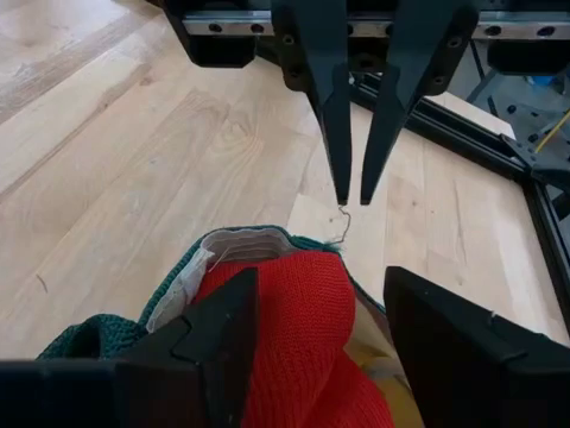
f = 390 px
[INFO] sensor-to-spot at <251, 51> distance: 20cm
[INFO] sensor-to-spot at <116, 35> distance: 42cm
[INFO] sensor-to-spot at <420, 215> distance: 41cm
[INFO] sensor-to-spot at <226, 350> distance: 7cm
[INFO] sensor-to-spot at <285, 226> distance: 33cm
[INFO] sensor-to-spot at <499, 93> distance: 319cm
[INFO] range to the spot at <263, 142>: 39cm
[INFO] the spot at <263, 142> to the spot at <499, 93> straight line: 346cm
